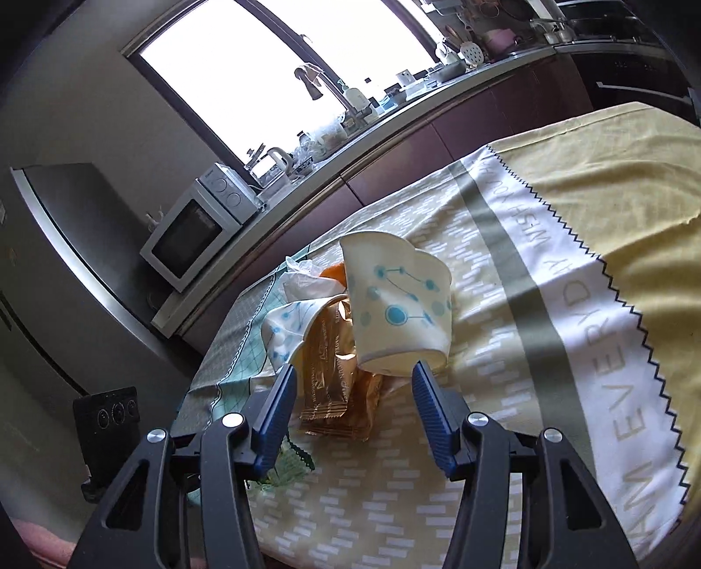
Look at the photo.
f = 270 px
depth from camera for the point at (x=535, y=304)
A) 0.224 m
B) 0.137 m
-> B)
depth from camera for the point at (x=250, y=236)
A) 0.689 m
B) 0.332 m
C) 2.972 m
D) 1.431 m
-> A)
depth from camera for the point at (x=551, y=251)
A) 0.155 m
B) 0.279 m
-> A)
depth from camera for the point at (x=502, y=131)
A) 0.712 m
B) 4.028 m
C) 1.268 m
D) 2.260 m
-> A)
